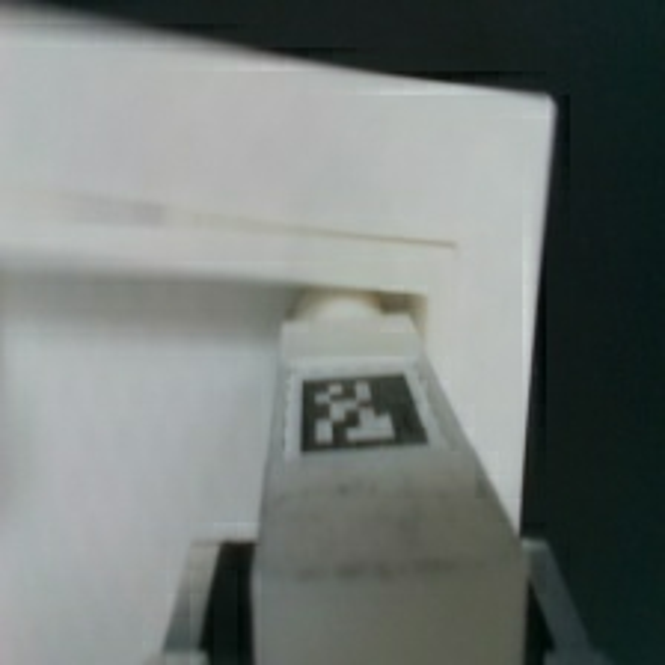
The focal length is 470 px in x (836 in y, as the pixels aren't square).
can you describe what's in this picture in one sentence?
a pale square-section piece with a black and white marker on it is held up against the corner of a white panel, with a dark background behind.

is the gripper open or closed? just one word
closed

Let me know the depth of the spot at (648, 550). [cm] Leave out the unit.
15.7

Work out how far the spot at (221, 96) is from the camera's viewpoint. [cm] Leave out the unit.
10.5

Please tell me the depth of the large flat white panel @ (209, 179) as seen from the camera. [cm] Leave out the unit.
10.8

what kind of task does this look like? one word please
assembly

